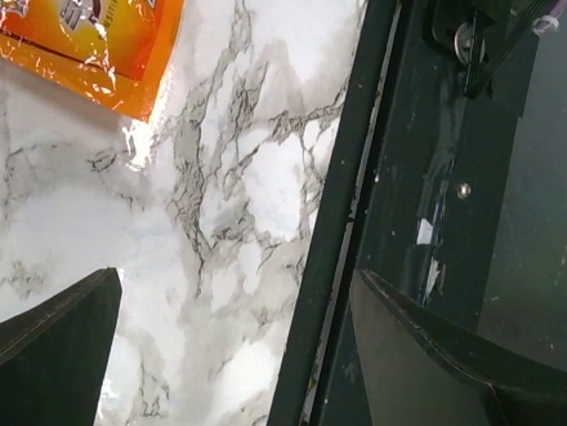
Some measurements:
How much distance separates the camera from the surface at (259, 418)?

0.275 m.

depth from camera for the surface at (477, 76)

0.349 m.

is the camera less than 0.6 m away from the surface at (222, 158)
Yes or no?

Yes.

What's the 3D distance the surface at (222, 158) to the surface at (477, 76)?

0.198 m.

